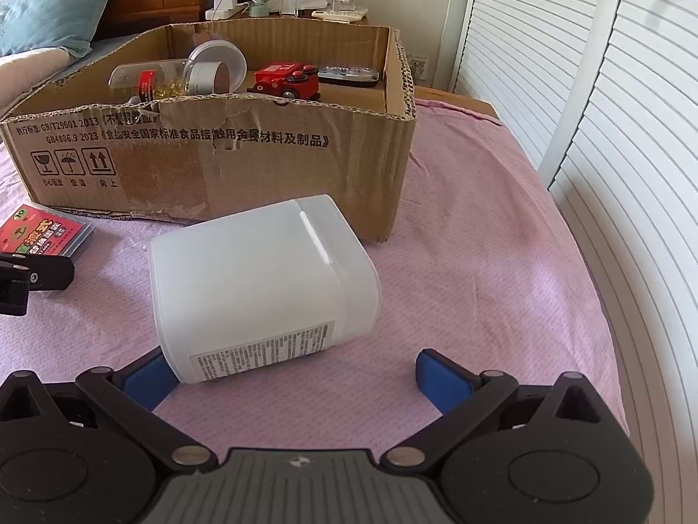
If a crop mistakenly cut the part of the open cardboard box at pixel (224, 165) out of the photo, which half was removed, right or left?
Left
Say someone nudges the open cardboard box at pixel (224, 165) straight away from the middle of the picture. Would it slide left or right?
Left
